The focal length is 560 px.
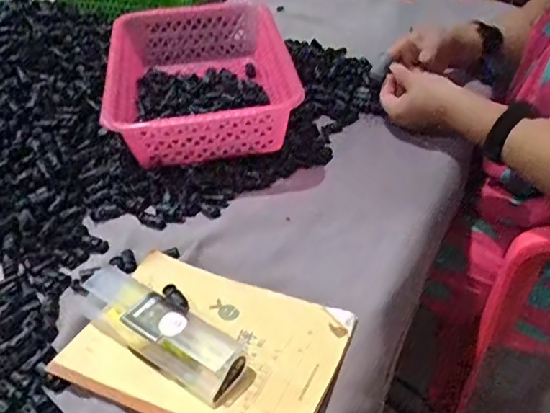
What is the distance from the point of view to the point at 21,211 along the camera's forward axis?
591 mm

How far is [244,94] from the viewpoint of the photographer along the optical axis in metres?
0.712

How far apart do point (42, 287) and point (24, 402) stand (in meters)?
0.133

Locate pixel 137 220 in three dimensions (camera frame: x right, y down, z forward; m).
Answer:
(-0.141, 0.015, 0.582)

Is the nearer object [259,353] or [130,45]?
[259,353]

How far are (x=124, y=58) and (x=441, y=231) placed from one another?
1.494ft

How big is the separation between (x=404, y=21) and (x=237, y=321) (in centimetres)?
73.9

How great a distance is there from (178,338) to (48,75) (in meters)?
0.414

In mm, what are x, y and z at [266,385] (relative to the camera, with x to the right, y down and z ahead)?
(-6, 136, 431)

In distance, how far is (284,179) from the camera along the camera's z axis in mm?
633

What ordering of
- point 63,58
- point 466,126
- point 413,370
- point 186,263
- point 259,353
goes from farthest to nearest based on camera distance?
point 413,370 > point 63,58 > point 466,126 > point 186,263 > point 259,353

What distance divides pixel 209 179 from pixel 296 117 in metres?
0.141

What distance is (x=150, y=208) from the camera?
58.8cm

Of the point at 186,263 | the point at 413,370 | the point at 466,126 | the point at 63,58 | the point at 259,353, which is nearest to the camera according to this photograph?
the point at 259,353

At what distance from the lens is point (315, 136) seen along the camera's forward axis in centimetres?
70.0

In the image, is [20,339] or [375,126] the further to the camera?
[375,126]

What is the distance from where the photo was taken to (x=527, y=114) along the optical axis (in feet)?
2.015

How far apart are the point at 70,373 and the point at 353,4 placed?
933 mm

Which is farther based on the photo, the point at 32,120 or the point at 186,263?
the point at 32,120

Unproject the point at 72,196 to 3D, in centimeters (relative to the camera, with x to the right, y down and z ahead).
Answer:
(-21.2, -1.1, 59.9)

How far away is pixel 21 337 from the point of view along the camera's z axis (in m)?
0.467

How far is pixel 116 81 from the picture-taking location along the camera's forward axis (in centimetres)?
66.5

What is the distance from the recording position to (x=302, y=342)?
0.458 meters
